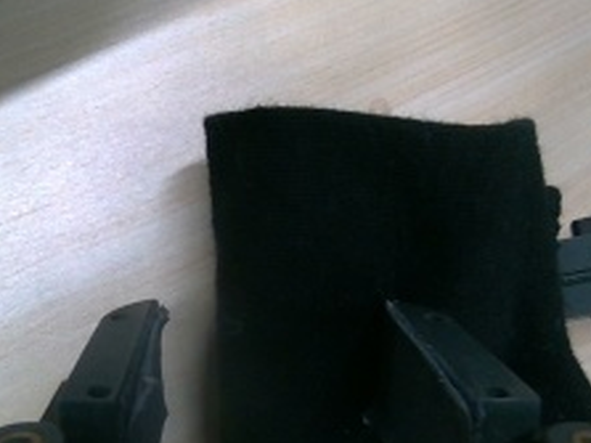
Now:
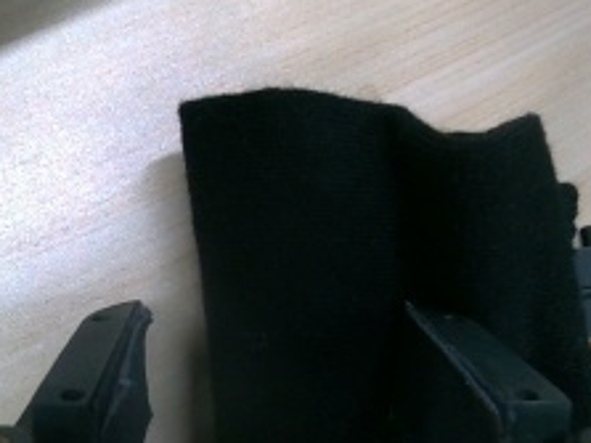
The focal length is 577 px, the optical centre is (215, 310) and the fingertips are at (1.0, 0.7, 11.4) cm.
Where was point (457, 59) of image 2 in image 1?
[459, 75]
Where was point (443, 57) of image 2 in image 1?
[447, 73]
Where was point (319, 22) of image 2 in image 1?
[336, 43]
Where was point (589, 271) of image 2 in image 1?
[580, 257]
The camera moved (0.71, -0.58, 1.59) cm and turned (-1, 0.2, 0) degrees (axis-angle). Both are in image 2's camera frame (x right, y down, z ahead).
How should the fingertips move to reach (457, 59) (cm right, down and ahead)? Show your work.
Same point in image 1: (459, 75)
Lens distortion: small
Corrected for the turn = (459, 75) rotated by (1, -0.2, 0) degrees = (458, 64)
Shift in y = 64 - 59 = 5 px, too small to triangulate
Depth by eye ~ 14.1 cm
Right of the camera = (x - centre x) * depth / focal length = (457 - 215) * 14.1 / 577 = 5.9 cm
Down from the camera = (y - centre y) * depth / focal length = (59 - 310) * 14.1 / 577 = -6.1 cm
From the fingertips = (right, down, depth) - fingertips = (5.9, -6.1, 14.1) - (1.0, 0.7, 11.4) = (4.9, -6.8, 2.7) cm
Between the fingers? no
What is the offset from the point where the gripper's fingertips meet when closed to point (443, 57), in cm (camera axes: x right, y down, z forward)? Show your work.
Same point in image 1: (447, 73)
Lens distortion: small
Corrected for the turn = (447, 73) rotated by (1, -0.2, 0) degrees = (446, 61)
Shift in y = 61 - 57 = 4 px, too small to triangulate
Depth by eye ~ 14.0 cm
Right of the camera = (x - centre x) * depth / focal length = (443 - 215) * 14.0 / 577 = 5.5 cm
Down from the camera = (y - centre y) * depth / focal length = (57 - 310) * 14.0 / 577 = -6.1 cm
From the fingertips = (right, down, depth) - fingertips = (5.5, -6.1, 14.0) - (1.0, 0.7, 11.4) = (4.5, -6.8, 2.6) cm
Between the fingers? no
